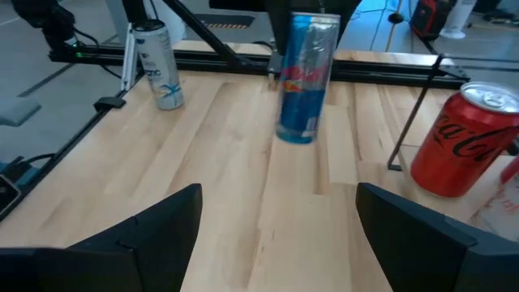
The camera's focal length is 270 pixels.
<question>Seen from the wrist camera, should the robot steer its gripper right or left to retreat from the red cola can at pixel (x=474, y=130)?</question>
<answer>Left</answer>
<question>If this photo were printed on thin paper and held up to a light, would the red cola can at pixel (x=474, y=130) look to the left or right of the blue-tab can at pixel (x=314, y=27) when seen from the front?</question>
<answer>Right</answer>
<question>If you pan a magnifier upward starting at the photo's bottom edge, which of the red cola can at pixel (x=474, y=130) or the blue-tab can at pixel (x=314, y=27) does it pass over first?</question>
<answer>The red cola can</answer>
